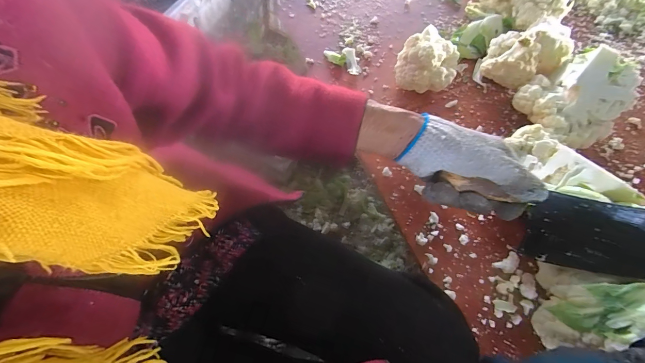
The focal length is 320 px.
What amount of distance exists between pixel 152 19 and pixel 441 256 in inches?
15.01

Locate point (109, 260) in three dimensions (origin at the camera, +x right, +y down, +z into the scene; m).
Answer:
(-0.092, 0.034, 0.136)

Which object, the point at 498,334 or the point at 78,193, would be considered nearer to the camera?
the point at 78,193

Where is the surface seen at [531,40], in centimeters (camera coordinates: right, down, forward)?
(29.3, -19.8, 44.4)

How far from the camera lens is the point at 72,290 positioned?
17.9cm

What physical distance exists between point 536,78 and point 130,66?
502 millimetres

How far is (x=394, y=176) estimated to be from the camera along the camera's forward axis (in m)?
0.43

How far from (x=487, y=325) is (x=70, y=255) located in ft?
1.28

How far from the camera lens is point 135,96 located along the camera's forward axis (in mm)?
219

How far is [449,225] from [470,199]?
0.09 meters

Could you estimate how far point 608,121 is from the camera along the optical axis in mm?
419

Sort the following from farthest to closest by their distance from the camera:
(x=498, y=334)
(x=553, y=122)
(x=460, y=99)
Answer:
(x=460, y=99)
(x=553, y=122)
(x=498, y=334)

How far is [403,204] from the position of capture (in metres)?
0.41

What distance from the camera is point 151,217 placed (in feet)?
0.54

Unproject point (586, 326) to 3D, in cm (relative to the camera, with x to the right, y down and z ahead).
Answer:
(23.8, 13.1, 28.5)

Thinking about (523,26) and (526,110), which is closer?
(526,110)

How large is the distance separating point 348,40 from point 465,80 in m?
0.20

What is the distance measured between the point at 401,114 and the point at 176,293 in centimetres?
28.2

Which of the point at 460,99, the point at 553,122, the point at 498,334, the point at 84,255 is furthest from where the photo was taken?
the point at 460,99

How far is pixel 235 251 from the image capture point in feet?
1.03

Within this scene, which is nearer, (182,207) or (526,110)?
(182,207)

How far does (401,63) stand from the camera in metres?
0.46

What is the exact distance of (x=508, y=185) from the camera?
11.71 inches
